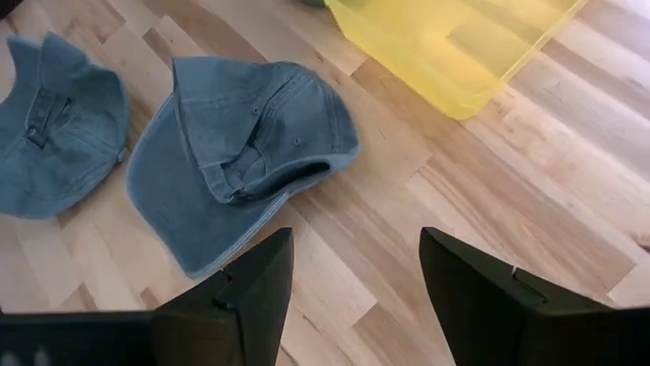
Report the depth value at the point at (326, 32).
Answer: 0.361 meters
please estimate depth for the point at (106, 163)
Answer: 0.364 meters
Depth estimate for the point at (129, 79), please.
Answer: 0.409 meters
Q: distance between the point at (326, 187) and the point at (129, 79)?
Answer: 0.297 meters
